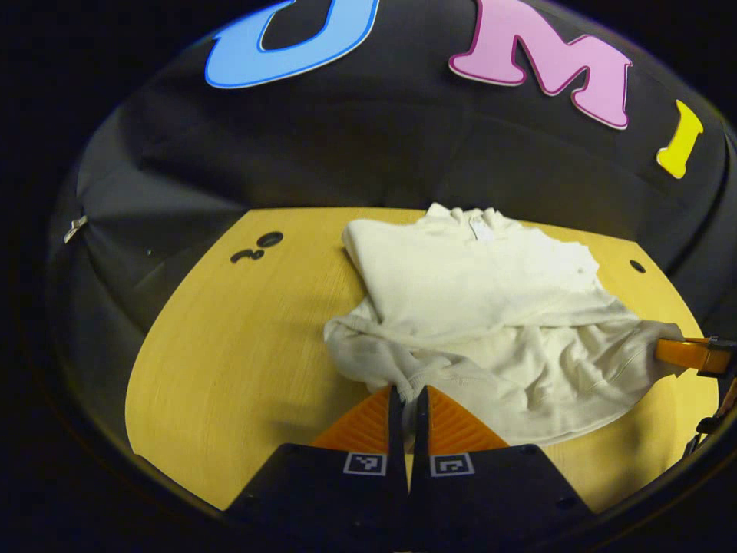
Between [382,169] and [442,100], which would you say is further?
[382,169]

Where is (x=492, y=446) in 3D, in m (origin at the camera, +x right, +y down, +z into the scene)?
(0.044, 0.076, 0.064)

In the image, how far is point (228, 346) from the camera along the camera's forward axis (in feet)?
0.888

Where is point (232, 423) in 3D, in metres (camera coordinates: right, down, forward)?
(-0.157, 0.173, 0.190)

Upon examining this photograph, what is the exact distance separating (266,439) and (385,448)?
189 mm

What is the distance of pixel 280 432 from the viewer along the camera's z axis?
0.187m

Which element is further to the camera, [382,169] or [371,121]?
[382,169]

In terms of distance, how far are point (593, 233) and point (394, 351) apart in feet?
2.120

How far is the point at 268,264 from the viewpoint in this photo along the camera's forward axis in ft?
1.300

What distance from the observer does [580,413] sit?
135 millimetres

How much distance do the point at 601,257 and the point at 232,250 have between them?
0.789m

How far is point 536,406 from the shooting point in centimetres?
16.0

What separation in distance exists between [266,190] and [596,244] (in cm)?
79.4

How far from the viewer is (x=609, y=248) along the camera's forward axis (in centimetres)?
38.4

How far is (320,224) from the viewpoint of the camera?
484 millimetres

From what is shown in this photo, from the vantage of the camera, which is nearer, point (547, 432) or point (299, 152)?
point (547, 432)

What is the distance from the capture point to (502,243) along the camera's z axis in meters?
0.373

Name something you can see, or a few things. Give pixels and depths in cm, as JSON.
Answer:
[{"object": "round wooden table", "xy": [229, 361], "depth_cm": 25.3}, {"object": "cream sweatshirt", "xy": [490, 307], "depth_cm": 27.0}]
